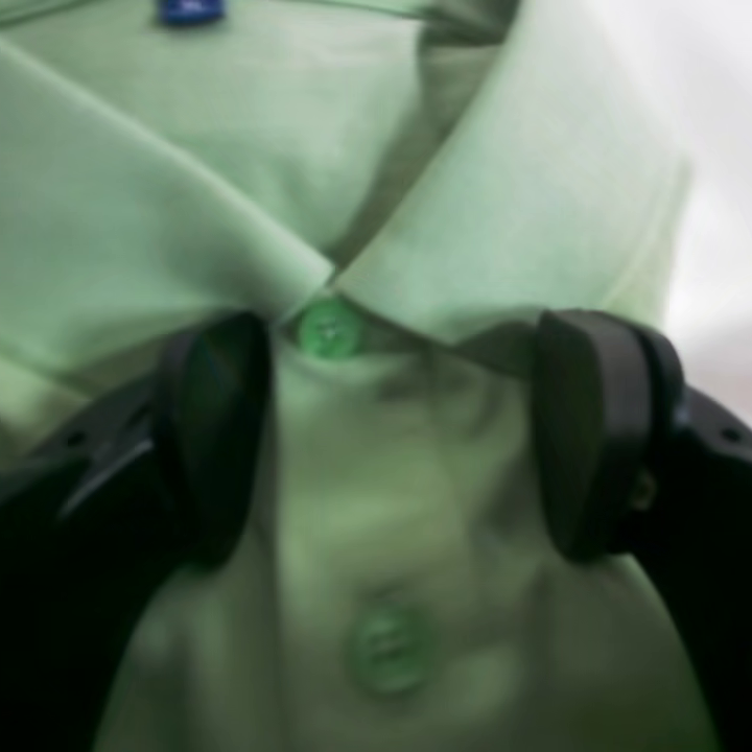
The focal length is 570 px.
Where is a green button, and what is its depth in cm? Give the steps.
Position in the image: (330, 322)
Edges: (300, 321), (362, 336)
Apparent size = √((362 - 300)² + (336 - 321)²) = 64 px
Real size ≈ 1.2 cm
Depth = focal length · real size / apparent size = 570 · 1.2 / 64 = 10.7 cm
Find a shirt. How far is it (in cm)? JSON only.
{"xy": [362, 163], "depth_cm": 11.1}
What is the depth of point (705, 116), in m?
0.150
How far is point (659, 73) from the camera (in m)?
0.151
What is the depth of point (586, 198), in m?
0.116
